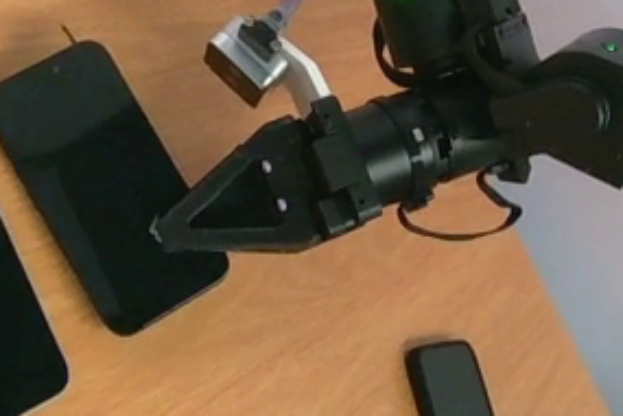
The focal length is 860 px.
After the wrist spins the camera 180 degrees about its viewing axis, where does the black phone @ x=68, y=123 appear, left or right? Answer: Right.
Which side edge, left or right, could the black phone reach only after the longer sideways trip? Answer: Right.
